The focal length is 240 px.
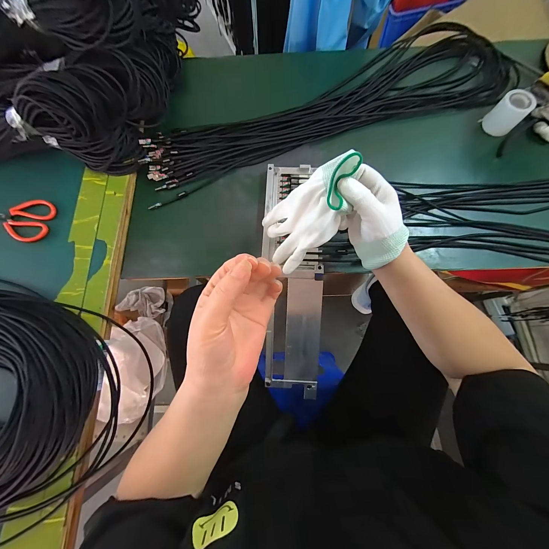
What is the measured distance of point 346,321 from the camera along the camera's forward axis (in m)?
1.08

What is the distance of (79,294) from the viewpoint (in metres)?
0.37

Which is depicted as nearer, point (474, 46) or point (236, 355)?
point (236, 355)

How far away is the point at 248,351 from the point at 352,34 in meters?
0.83

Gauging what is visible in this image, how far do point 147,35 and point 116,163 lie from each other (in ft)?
0.84

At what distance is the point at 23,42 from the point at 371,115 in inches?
24.36

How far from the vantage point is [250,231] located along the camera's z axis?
416 millimetres

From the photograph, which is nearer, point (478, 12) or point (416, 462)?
point (416, 462)

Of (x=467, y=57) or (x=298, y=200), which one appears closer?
(x=298, y=200)

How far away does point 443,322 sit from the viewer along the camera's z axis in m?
0.29

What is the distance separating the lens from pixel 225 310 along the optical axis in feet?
0.61

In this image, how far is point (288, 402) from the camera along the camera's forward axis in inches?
22.85

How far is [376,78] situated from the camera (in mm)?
482

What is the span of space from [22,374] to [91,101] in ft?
1.27

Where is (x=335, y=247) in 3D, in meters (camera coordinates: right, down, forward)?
(0.099, -0.045, 0.388)

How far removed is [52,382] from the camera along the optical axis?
11.44 inches

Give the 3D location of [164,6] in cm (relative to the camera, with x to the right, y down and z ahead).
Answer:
(-23.5, -57.5, 50.9)

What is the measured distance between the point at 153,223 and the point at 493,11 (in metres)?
1.54

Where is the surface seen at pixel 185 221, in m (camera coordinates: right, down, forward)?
(-0.160, -0.095, 0.425)

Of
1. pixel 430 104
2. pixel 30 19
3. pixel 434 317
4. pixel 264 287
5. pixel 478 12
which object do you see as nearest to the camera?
pixel 264 287

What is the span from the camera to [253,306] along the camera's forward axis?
9.45 inches

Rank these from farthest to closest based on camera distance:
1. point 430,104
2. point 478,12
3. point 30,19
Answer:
point 478,12, point 430,104, point 30,19

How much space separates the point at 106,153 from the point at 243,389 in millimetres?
452
